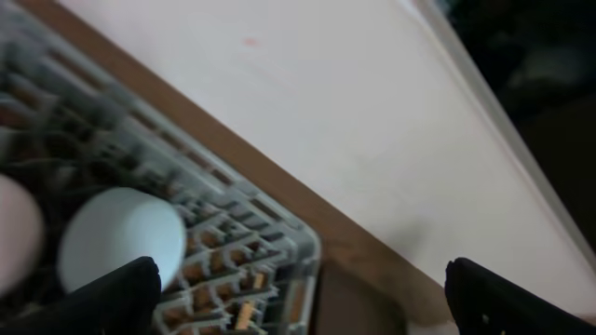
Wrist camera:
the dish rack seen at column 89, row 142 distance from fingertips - 38 centimetres.
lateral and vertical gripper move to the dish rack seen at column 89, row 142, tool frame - Left: 26 centimetres; down: 6 centimetres.
